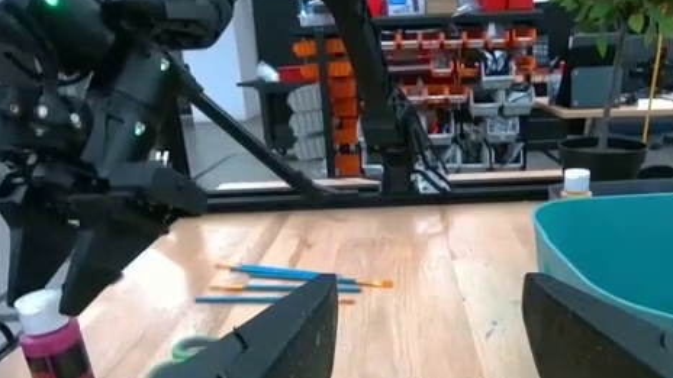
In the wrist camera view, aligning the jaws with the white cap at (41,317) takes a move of twenty centimetres to the left and nine centimetres down.
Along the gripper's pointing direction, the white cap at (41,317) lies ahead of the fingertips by thirteen centimetres.
